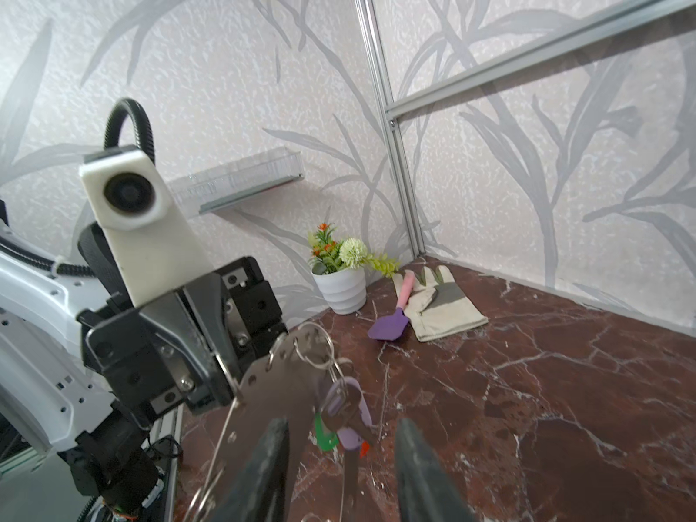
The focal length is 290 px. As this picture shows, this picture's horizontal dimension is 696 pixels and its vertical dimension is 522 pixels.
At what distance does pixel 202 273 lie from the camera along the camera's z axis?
0.19m

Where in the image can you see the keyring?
(352, 433)

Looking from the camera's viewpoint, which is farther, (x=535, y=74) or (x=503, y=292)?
(x=503, y=292)

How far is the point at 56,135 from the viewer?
550 millimetres

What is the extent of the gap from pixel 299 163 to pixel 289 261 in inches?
10.03

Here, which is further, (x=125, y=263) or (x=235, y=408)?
(x=125, y=263)

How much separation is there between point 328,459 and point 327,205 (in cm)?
57.3

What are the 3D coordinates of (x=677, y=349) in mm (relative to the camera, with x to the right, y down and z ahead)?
(432, 108, 400)

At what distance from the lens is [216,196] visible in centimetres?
63.6

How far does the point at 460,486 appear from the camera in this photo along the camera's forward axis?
1.093ft

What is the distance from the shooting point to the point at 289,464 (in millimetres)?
95

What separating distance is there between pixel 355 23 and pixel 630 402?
0.88 meters

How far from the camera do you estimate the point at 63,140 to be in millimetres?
556

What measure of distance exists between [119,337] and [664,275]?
659mm

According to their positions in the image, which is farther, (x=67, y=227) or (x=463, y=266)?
(x=463, y=266)

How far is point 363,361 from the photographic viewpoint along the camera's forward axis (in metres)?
0.56

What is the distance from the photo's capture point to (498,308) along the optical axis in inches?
22.81

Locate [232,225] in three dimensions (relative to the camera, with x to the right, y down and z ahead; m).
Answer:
(-0.288, -0.083, 0.719)
